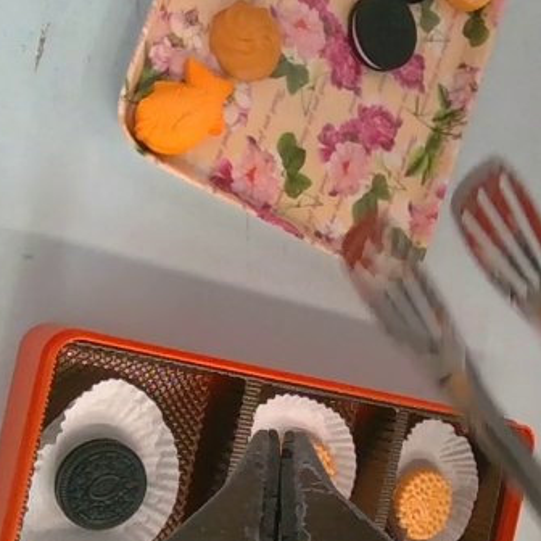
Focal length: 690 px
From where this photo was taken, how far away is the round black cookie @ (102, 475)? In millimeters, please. 348mm
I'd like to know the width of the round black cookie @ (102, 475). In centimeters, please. 4.4cm
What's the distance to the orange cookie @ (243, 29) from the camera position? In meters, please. 0.370m
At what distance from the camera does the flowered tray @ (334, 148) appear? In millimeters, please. 418mm
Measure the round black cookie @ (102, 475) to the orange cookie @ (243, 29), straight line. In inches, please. 9.7in
